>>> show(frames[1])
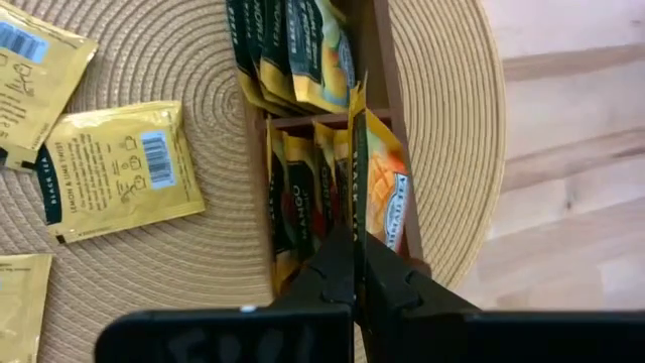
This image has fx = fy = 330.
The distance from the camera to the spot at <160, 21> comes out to 0.185 m.
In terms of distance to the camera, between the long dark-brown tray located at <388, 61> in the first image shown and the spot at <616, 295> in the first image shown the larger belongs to the spot at <616, 295> in the first image shown.
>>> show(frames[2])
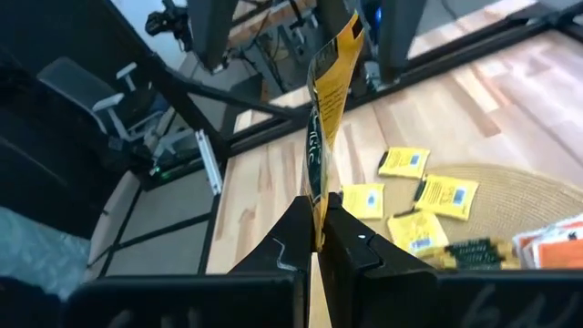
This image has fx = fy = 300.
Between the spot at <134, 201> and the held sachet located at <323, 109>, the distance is 2.835 m.
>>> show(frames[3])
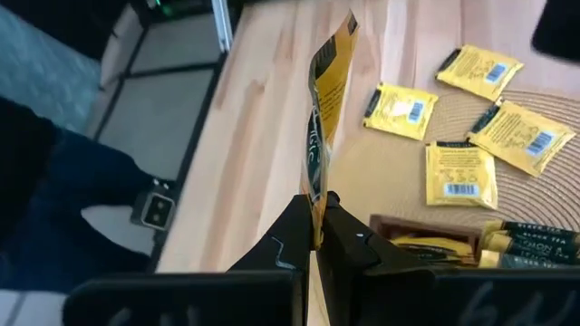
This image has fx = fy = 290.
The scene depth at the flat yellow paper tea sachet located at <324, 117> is 0.082 m.
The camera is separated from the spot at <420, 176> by 0.330 m.
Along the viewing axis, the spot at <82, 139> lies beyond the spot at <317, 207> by 0.652 m.
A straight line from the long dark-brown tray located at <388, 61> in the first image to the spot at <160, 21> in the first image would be 0.131 m long.
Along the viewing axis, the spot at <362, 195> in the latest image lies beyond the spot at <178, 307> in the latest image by 0.309 m.
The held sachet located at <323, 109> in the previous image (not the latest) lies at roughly 0.086 m from the camera.
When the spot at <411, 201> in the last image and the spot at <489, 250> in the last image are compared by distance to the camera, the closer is the spot at <489, 250> in the last image.
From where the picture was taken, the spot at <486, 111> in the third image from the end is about 0.240 m away.
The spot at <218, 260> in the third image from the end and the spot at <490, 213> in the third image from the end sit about 0.191 m from each other.
